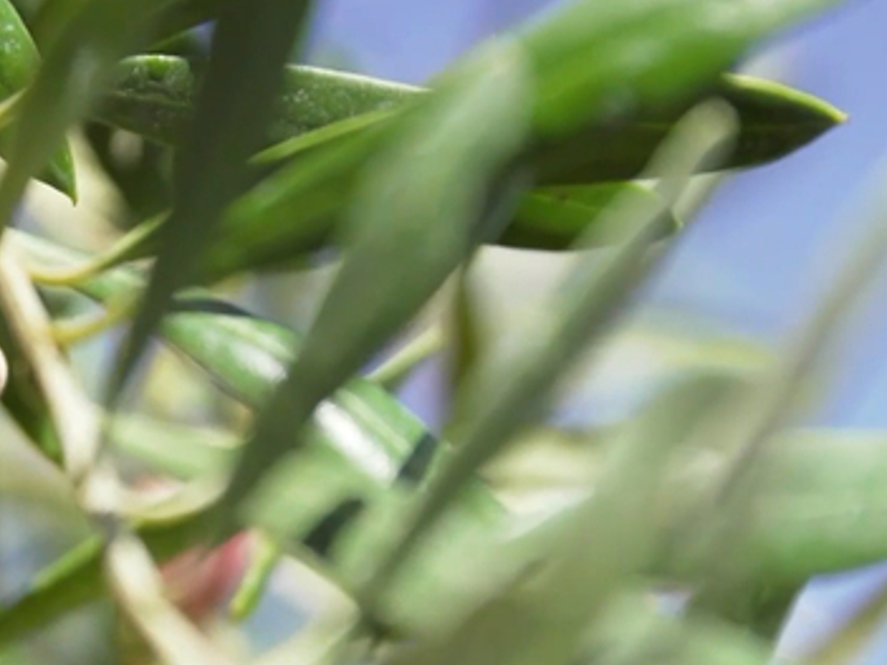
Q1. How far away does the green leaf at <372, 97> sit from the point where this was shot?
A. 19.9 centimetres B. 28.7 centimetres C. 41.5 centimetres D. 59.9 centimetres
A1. B.

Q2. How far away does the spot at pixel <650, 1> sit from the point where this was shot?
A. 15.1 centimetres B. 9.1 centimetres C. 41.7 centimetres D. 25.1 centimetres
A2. D.

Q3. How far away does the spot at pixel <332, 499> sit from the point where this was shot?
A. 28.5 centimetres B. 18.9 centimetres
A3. A.

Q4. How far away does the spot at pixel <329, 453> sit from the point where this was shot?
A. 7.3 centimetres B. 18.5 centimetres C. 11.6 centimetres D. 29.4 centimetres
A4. D.

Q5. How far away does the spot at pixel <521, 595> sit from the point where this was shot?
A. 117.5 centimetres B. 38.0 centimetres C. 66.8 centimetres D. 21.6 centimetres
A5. D.

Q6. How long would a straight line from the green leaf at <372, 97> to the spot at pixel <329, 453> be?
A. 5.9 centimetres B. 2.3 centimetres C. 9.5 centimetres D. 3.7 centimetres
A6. D.

